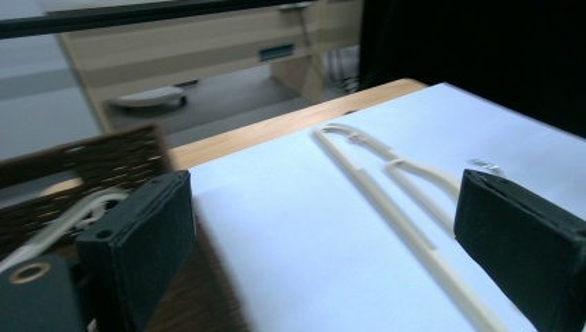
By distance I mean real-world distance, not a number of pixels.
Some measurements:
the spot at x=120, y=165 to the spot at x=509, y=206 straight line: 14 inches
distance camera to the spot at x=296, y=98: 77 inches
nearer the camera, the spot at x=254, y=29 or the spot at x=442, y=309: the spot at x=442, y=309
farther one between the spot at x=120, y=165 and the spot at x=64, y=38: the spot at x=64, y=38
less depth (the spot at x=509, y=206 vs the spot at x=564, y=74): the spot at x=509, y=206
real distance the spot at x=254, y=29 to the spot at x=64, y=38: 31 inches
